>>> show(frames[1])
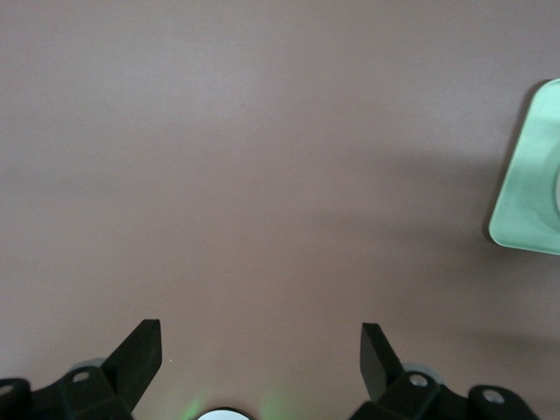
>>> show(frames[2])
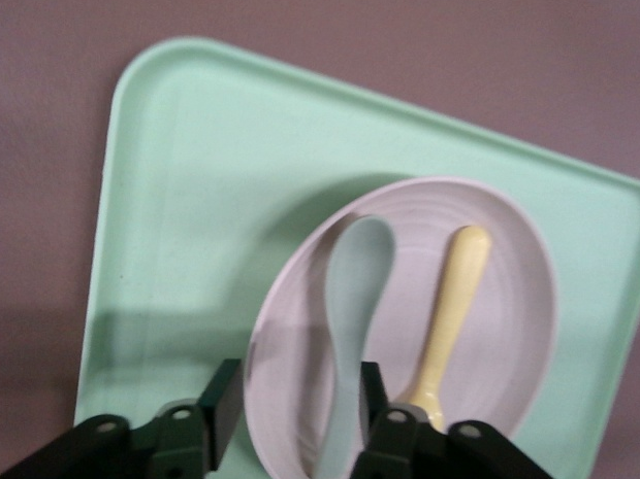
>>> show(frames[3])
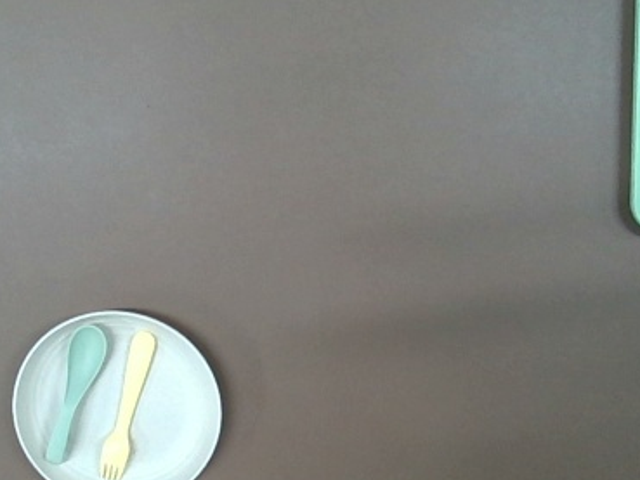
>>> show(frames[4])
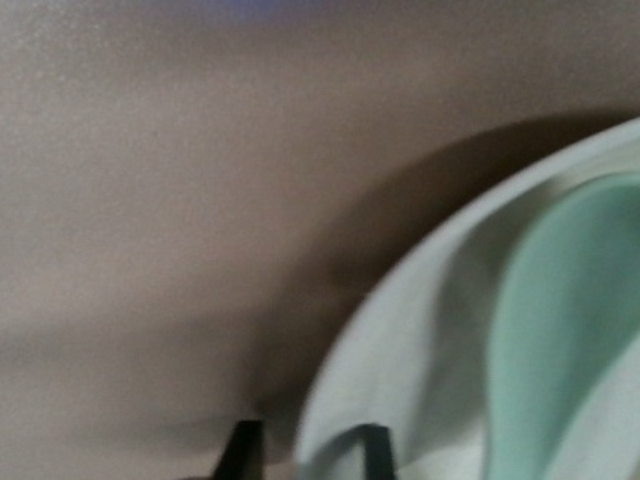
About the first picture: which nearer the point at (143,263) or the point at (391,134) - The point at (391,134).
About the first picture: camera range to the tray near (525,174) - 0.54 metres.
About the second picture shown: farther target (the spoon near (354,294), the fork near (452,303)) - The fork.
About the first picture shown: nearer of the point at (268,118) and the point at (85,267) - The point at (268,118).
